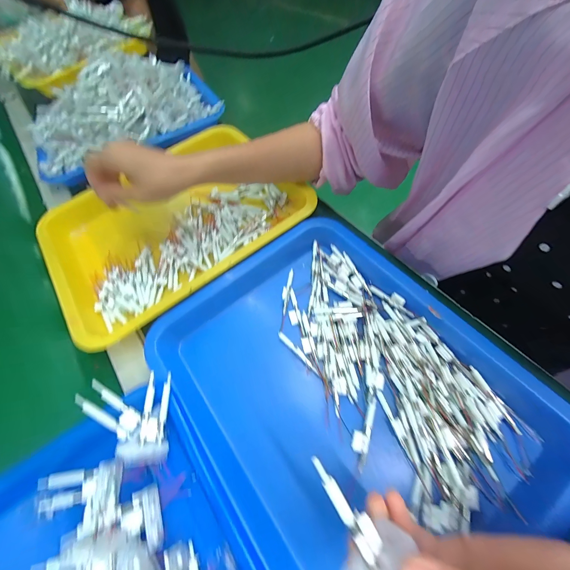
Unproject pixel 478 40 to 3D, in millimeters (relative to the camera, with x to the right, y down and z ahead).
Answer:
(109, -137, 152)

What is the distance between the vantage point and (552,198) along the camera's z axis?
0.538 ft

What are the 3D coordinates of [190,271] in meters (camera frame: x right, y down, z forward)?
(-0.121, -0.017, 0.348)

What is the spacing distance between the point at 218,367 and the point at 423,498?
22.1 cm

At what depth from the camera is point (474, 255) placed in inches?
9.25

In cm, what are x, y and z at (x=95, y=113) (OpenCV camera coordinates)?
(-29.9, -27.2, 42.7)

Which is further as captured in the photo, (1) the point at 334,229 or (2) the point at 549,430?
(1) the point at 334,229

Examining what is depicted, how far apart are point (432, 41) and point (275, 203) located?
244 millimetres

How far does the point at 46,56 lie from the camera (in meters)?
0.481

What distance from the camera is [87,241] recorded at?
39.4 centimetres

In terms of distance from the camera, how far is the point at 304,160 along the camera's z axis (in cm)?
33.6

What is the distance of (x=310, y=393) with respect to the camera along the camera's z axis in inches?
11.68

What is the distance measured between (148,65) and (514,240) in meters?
0.619

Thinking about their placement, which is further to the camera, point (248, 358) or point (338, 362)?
point (248, 358)

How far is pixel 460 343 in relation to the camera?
26.1 cm

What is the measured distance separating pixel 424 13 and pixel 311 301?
0.247 meters

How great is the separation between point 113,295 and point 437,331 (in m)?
0.367

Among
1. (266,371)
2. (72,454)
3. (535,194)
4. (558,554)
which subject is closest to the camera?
(558,554)

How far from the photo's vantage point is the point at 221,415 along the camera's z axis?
0.918 ft

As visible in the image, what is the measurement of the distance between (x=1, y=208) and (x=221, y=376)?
989mm

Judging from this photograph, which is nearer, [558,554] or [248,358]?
[558,554]

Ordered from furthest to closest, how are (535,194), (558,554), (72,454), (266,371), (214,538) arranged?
(266,371) > (72,454) > (214,538) > (535,194) > (558,554)

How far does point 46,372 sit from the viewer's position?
0.808 metres
